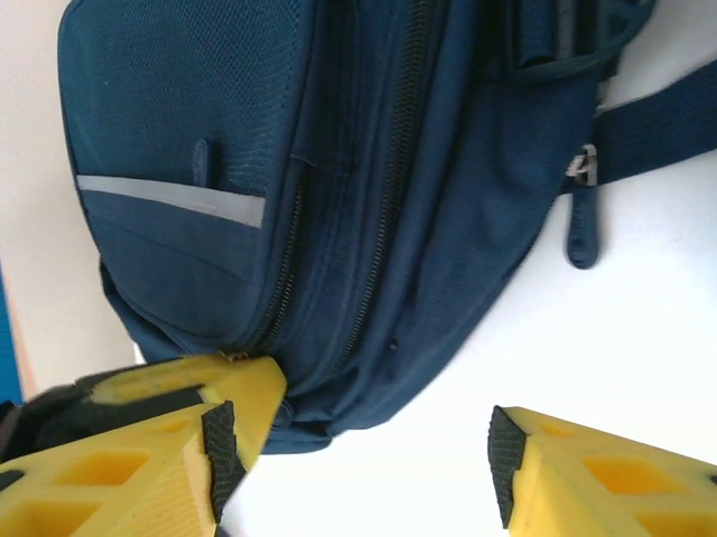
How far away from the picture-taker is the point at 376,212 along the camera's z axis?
0.459ft

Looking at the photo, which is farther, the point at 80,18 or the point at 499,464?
the point at 80,18

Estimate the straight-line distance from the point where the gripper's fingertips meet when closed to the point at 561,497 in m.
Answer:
0.04

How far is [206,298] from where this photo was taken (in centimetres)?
17.3

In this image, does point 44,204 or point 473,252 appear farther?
point 44,204

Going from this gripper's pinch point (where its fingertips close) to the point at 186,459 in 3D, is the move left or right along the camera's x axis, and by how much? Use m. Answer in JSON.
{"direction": "left", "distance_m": 0.029}

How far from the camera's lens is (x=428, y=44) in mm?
126

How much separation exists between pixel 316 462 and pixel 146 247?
0.627 feet

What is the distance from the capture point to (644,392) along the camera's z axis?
0.15m

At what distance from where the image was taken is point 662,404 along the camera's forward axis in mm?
148

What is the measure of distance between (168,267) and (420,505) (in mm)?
182

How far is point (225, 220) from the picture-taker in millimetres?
153

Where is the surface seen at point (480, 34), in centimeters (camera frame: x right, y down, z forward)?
(3.6, -6.9, 12.7)

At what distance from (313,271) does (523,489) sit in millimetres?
93

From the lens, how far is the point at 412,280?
14.7 cm

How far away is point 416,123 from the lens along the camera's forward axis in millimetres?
133

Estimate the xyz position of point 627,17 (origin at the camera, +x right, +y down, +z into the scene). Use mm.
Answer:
(68, -63, 109)

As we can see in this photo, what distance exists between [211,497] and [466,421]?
154 millimetres

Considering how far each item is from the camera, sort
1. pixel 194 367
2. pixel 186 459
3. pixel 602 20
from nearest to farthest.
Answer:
pixel 186 459, pixel 602 20, pixel 194 367

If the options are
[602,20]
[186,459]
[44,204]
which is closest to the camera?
[186,459]

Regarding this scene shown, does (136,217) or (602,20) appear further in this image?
(136,217)

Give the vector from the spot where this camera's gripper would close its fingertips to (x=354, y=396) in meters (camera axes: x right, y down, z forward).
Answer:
(-0.002, 0.015, 0.075)

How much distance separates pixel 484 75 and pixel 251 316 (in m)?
0.11

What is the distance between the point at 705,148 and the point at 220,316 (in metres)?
0.17

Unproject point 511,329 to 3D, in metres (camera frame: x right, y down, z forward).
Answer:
(0.066, 0.026, 0.186)

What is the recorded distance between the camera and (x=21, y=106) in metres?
0.56

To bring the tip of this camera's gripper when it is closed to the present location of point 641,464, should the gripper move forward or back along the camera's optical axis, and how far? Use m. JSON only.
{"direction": "back", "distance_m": 0.026}
